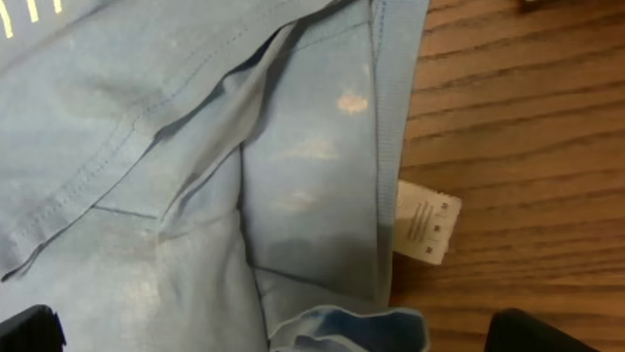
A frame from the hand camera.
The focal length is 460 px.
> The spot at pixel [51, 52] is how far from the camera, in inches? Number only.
6.7
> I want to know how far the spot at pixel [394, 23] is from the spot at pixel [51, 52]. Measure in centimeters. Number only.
13.4
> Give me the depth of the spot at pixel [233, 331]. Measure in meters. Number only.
0.153
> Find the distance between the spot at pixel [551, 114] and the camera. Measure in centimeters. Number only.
16.8
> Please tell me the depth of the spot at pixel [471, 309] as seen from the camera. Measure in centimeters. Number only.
17.4
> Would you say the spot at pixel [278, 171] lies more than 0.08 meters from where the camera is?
yep
